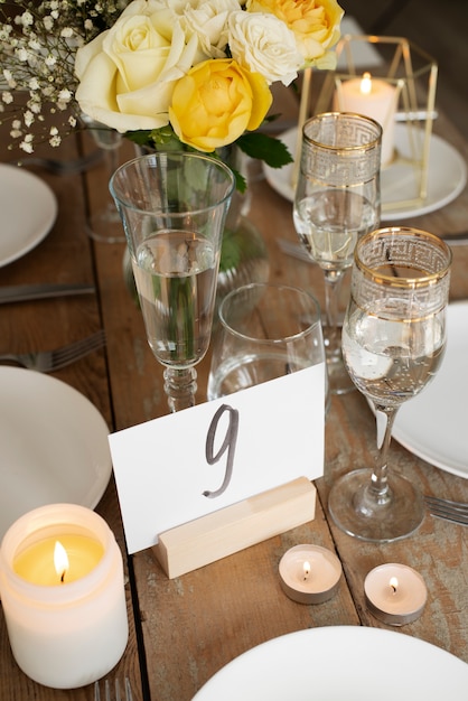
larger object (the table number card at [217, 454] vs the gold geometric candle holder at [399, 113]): The gold geometric candle holder.
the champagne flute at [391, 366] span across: 5.6 centimetres.
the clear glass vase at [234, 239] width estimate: 11.7 centimetres.
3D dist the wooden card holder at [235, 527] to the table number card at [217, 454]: 5.1 centimetres.
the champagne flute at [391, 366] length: 18.7 centimetres.
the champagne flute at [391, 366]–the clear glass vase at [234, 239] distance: 26.0 centimetres.
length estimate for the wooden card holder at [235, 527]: 10.7 centimetres.
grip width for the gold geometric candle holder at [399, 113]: 11.9 centimetres.
